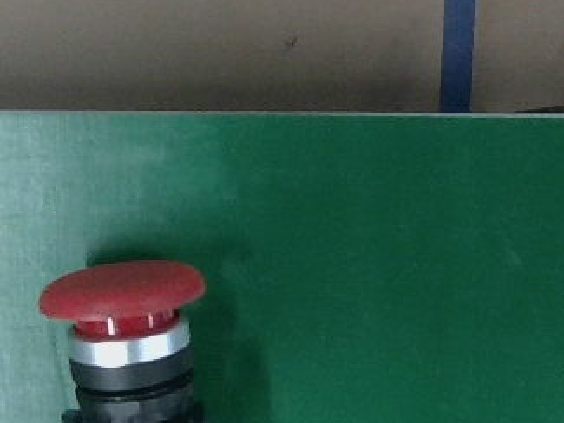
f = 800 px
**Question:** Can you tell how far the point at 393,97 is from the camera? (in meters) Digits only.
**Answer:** 0.275

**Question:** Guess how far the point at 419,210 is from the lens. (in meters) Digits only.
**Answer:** 0.208

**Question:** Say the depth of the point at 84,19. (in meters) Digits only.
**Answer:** 0.268

